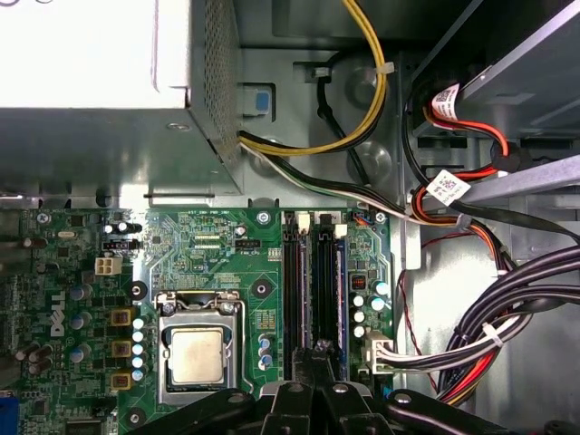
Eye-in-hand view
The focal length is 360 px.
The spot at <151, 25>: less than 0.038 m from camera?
No.
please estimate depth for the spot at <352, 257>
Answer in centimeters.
22
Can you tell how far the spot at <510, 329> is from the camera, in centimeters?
17
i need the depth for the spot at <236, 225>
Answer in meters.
0.22
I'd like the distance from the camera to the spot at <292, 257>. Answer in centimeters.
22
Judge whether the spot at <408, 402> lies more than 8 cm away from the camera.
Yes.
